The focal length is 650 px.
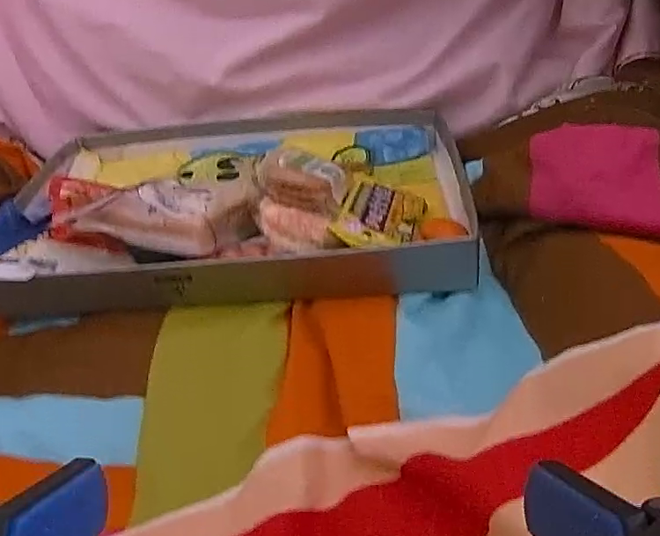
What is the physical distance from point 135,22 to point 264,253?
12.21 inches

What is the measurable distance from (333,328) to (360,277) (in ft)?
0.120

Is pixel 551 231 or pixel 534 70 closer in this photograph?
pixel 551 231

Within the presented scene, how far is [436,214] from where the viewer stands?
46.5cm

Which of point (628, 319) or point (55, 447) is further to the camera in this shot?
point (55, 447)

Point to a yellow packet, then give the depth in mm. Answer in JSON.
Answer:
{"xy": [381, 216], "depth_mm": 416}

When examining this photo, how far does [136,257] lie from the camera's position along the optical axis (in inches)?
16.61

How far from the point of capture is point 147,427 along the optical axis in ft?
1.089

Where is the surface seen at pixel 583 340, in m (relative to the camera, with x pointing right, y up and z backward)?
(0.119, -0.033, -0.290)

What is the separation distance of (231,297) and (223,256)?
2.8 cm

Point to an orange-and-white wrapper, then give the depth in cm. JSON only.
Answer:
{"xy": [135, 212], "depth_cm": 40.1}

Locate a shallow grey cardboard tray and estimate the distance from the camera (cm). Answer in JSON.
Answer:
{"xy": [223, 287], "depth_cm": 38.4}

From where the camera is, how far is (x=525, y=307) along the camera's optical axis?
1.168 feet

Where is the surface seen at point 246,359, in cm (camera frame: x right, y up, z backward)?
(-4.6, -5.0, -35.6)

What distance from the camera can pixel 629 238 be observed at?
0.346 meters

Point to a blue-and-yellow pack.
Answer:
(3, 238)

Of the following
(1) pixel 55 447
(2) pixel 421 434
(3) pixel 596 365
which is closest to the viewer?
(3) pixel 596 365

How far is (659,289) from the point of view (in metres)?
0.291

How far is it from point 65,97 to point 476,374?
0.479 metres

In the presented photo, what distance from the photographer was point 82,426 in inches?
13.05

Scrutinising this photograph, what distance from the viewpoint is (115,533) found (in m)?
0.289
